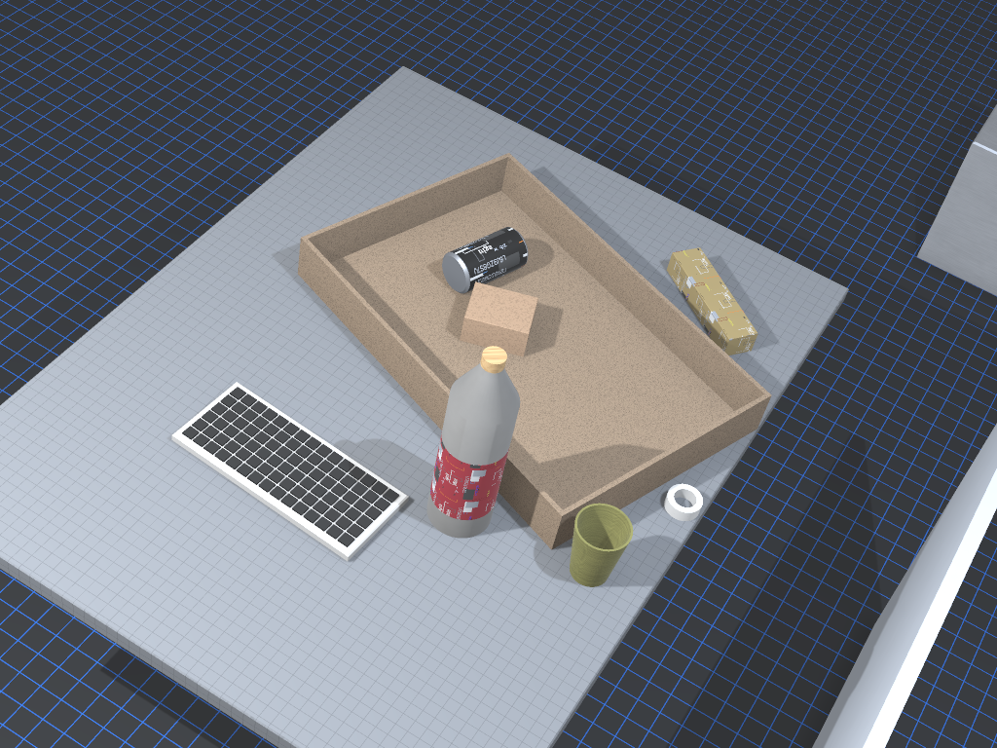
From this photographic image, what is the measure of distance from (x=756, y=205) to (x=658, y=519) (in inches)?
70.14

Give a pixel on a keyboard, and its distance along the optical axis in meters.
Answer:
(291, 469), 2.063 meters

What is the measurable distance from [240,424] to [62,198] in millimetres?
1501

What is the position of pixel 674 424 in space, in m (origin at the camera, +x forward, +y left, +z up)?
(2.244, -0.254, -0.072)

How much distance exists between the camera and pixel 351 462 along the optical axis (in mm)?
2091

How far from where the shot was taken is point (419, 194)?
2386 millimetres

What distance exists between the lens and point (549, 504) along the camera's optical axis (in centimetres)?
202.0

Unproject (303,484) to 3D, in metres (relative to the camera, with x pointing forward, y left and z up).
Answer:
(2.049, 0.258, -0.146)

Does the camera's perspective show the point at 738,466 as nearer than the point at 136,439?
No

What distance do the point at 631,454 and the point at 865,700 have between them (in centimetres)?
45.9

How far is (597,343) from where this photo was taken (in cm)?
232.9

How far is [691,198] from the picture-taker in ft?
12.248

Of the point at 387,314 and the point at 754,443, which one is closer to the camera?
the point at 387,314

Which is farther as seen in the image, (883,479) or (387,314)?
(883,479)

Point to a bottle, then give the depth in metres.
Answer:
[473, 447], 1.914 metres

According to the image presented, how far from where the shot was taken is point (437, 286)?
235.7 cm

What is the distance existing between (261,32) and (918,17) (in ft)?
6.163

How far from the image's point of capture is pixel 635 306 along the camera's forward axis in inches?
93.27

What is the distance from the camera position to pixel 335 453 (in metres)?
2.093
